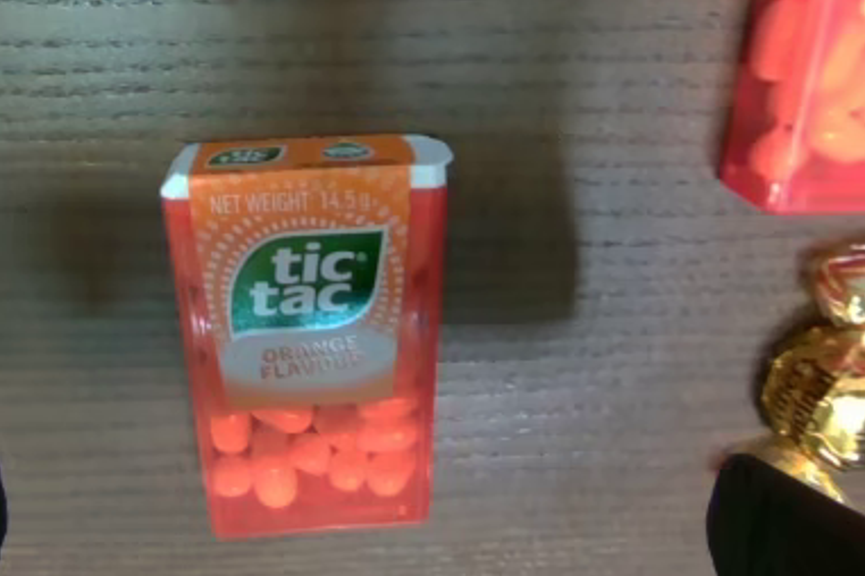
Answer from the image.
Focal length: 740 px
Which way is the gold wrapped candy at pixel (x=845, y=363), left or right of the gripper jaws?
Right.

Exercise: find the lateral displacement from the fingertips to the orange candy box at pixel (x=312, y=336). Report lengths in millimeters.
Left by 5 millimetres.

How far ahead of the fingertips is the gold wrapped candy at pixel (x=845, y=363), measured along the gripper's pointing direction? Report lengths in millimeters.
Around 32 millimetres.

